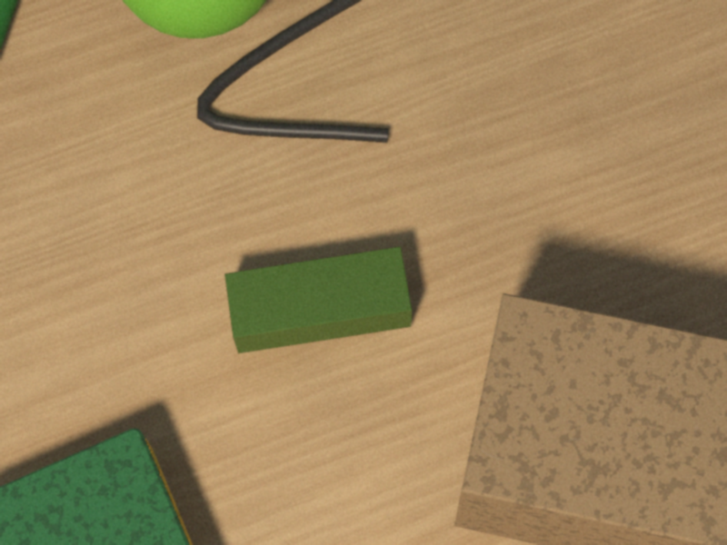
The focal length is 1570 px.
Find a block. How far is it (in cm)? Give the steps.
Location: (318, 300)
Edges: (230, 313), (407, 286)
Size in pixels = sqrt((407 - 230)**2 + (313 - 286)**2) = 179 px
True size ~ 6.6 cm
Distance from the camera = focal length * true size / size in pixels = 1570 * 6.6 / 179 = 57.9 cm
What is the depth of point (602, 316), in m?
0.527
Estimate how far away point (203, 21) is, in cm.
60.0
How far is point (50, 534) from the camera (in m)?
0.545
